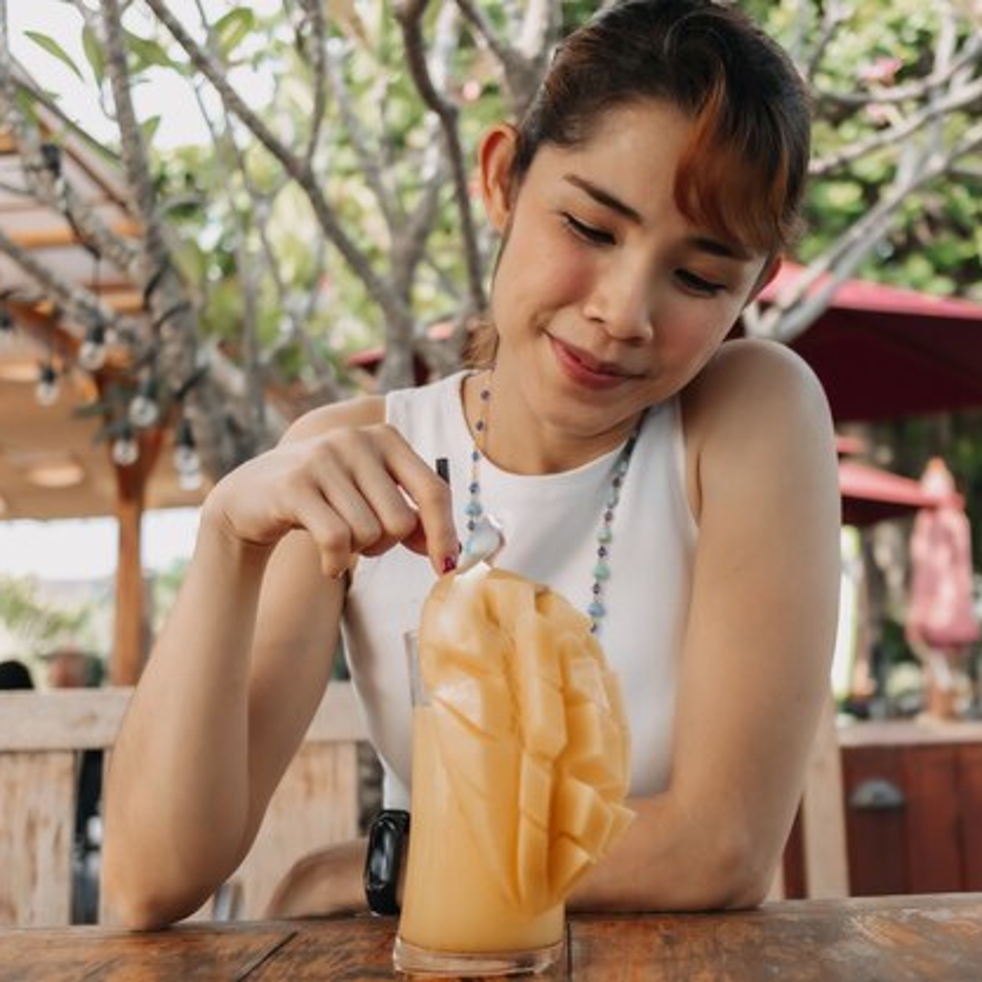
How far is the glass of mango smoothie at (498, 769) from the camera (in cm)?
88.4
